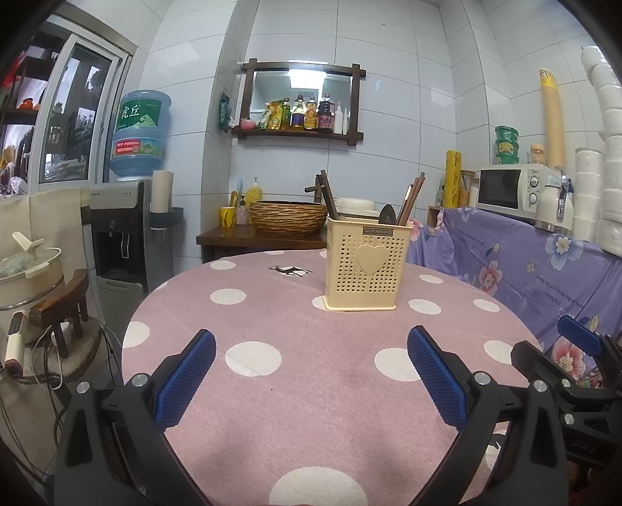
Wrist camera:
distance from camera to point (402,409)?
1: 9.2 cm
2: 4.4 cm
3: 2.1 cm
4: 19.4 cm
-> 4
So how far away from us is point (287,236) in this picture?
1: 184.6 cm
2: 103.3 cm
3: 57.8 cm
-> 2
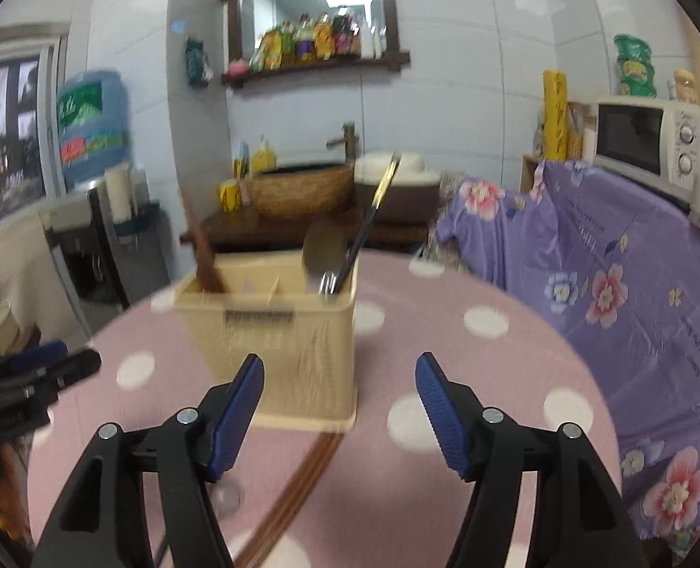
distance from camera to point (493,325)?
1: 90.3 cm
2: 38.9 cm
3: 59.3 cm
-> 2
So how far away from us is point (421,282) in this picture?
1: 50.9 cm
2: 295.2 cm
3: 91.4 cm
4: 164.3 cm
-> 1
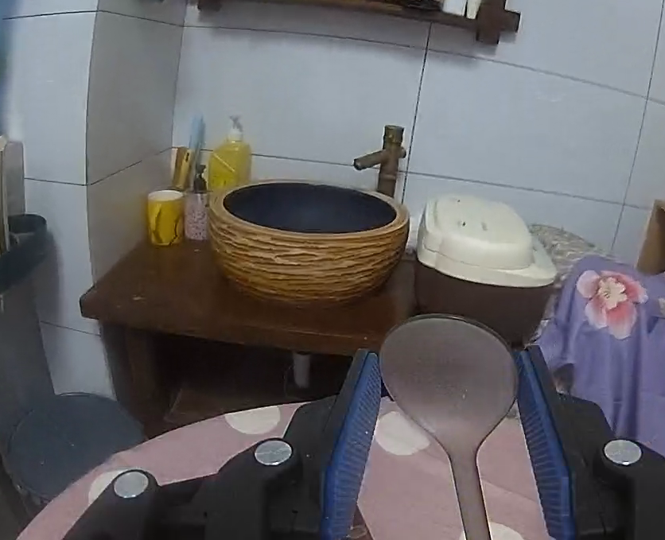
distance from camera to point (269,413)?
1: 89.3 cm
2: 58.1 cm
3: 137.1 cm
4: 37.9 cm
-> 2
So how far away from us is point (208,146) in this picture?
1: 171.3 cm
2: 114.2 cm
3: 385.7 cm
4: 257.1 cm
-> 2
